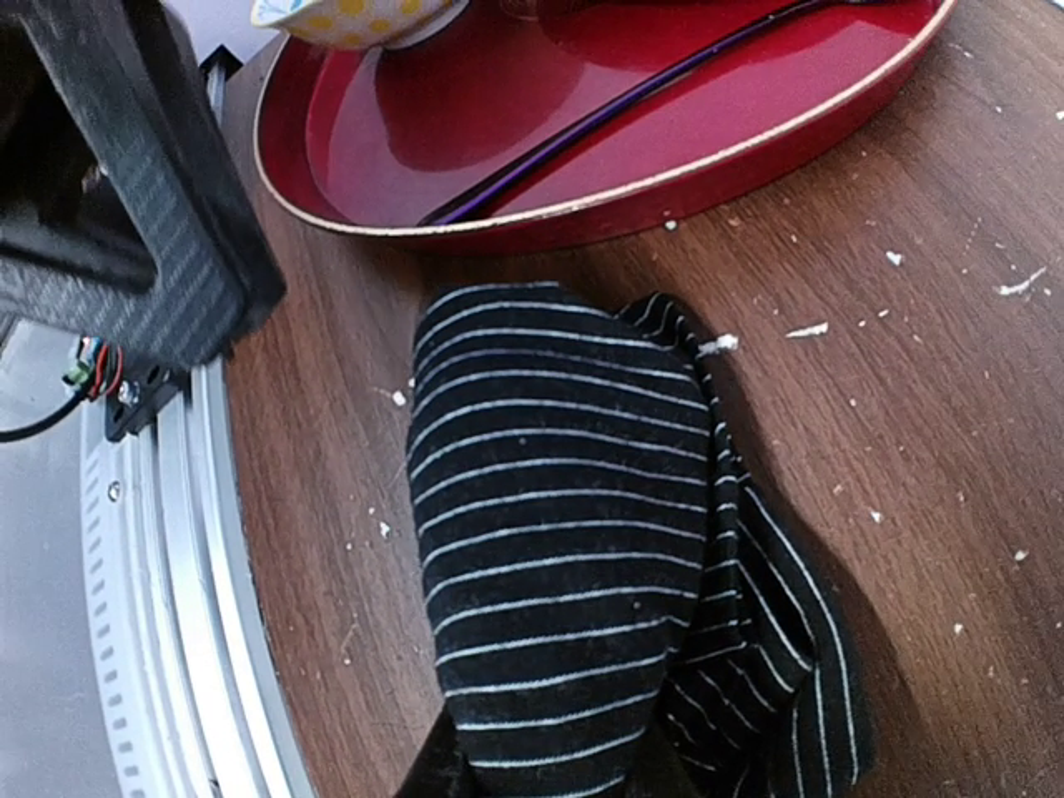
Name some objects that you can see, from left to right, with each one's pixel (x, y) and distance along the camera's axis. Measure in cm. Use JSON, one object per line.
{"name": "red tray", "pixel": [369, 143], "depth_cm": 20.5}
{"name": "purple chopstick", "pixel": [471, 203], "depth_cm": 16.6}

